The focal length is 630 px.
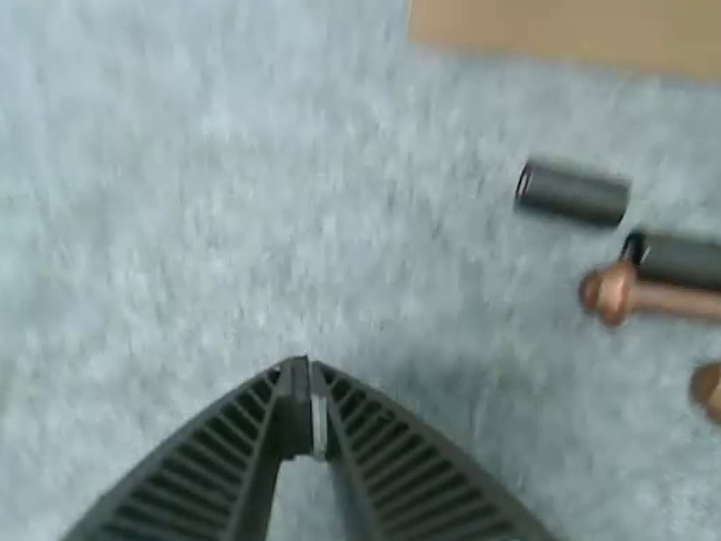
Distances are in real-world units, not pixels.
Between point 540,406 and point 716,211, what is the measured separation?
104 millimetres

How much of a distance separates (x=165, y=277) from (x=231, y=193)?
1.50 inches

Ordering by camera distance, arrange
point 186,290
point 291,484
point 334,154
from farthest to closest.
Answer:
point 334,154 > point 186,290 > point 291,484

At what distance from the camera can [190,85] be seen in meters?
0.242

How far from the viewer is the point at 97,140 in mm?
228

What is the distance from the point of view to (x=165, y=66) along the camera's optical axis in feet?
0.805

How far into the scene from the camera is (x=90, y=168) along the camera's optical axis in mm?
222

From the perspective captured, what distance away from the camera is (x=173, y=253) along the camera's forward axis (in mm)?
210

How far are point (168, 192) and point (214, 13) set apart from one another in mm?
89

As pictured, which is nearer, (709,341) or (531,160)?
(709,341)

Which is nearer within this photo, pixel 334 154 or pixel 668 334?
pixel 668 334

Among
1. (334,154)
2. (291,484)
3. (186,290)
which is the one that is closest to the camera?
(291,484)

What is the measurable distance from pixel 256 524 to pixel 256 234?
130 millimetres

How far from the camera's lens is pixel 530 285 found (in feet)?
0.704

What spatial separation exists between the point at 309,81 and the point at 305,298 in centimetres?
9.3

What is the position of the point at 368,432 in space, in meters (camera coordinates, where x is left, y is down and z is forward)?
(-0.001, 0.028, 0.107)

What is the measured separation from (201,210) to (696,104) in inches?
7.84

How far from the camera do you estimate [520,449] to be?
0.190m

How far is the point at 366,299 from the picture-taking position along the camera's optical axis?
208 mm

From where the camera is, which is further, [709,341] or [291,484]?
[709,341]

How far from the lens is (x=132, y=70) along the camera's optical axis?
0.243m

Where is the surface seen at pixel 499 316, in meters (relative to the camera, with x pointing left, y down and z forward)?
(-0.046, 0.015, 0.209)

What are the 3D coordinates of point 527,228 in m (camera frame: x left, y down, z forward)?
(-0.059, -0.015, 0.224)
